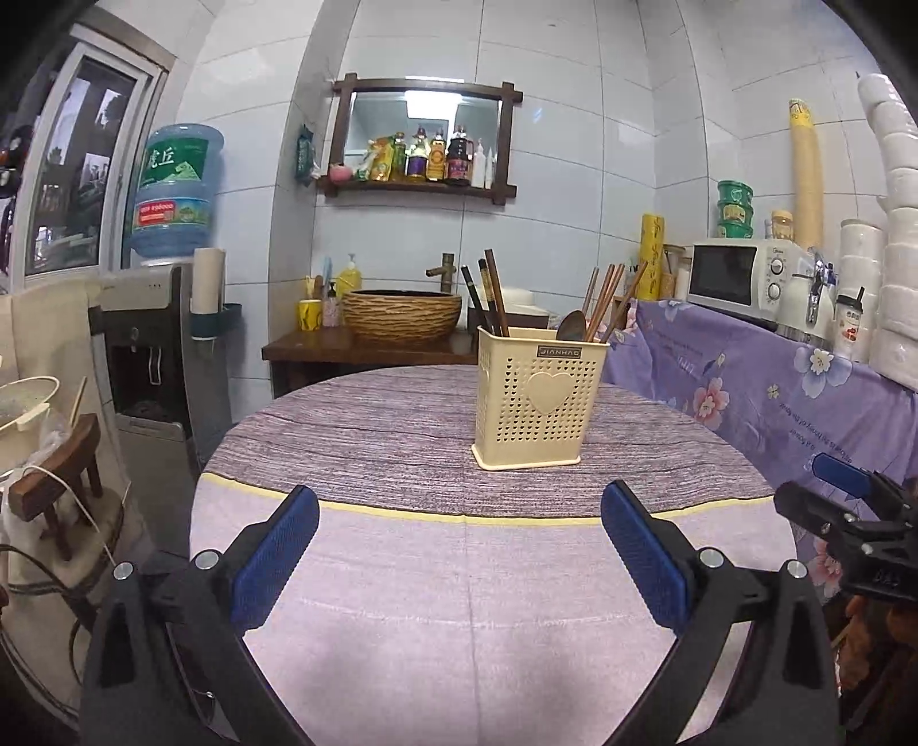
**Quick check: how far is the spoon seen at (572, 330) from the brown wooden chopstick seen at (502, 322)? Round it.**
11 cm.

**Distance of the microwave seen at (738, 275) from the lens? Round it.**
79 cm.

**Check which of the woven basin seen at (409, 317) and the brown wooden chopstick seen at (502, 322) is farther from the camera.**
The woven basin.

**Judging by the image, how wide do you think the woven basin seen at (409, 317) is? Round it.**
14 cm.

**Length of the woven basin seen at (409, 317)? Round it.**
34 cm.

